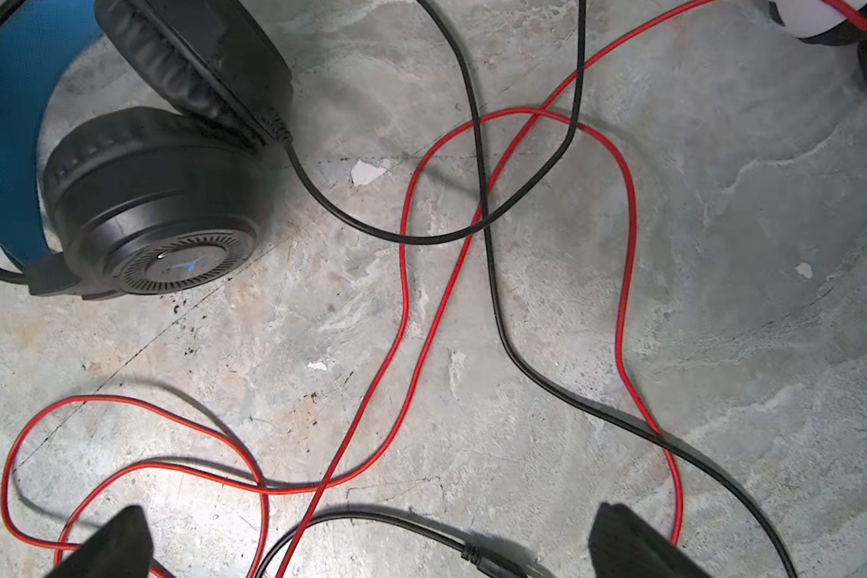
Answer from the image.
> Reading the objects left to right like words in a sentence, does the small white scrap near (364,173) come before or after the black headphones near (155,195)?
After.
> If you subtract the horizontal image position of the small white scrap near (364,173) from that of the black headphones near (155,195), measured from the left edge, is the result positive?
No.
